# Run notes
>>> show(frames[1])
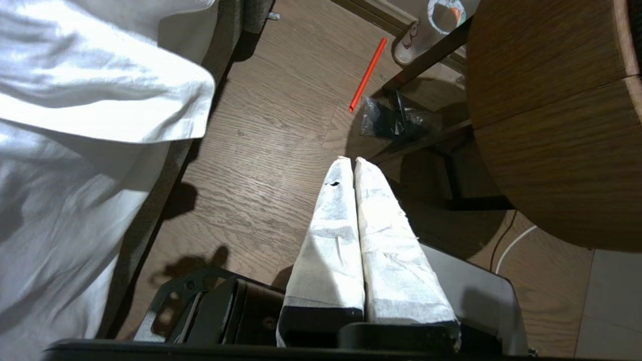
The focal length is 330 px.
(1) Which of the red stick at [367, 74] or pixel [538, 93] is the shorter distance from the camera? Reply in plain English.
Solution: When the red stick at [367, 74] and pixel [538, 93] are compared by distance to the camera, the closer is pixel [538, 93].
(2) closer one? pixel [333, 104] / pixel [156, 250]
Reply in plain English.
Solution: From the camera's viewpoint, the closer of pixel [333, 104] and pixel [156, 250] is pixel [156, 250].
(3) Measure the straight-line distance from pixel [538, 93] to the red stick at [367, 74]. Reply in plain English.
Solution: Straight-line distance, pixel [538, 93] to the red stick at [367, 74]: 61.6 cm.
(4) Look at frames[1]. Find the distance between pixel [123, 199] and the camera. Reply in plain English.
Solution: The estimated depth of pixel [123, 199] from the camera is 34.5 cm.
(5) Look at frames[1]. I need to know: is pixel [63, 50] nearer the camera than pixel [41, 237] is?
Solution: Yep.
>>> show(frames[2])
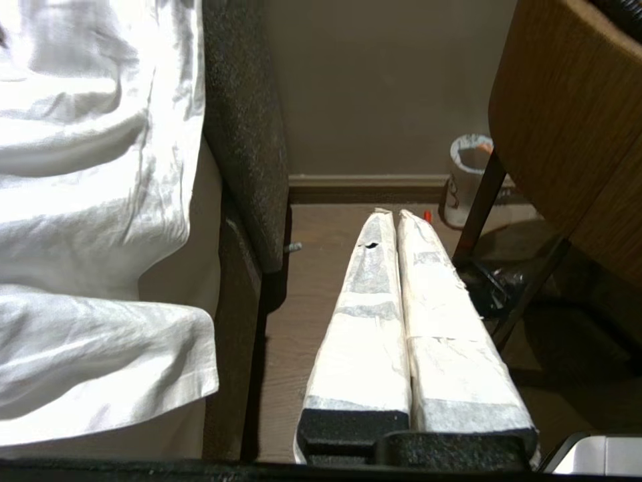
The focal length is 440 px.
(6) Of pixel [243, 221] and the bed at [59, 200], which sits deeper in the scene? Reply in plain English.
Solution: Comparing how far pixel [243, 221] and the bed at [59, 200] are from the camera, the farther is pixel [243, 221].
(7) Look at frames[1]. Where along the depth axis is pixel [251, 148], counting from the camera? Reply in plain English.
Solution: The distance from the camera to pixel [251, 148] is 77.4 cm.
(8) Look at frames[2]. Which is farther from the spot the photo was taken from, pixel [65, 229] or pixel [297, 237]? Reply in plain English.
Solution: Of pixel [65, 229] and pixel [297, 237], the camera is farther from pixel [297, 237].
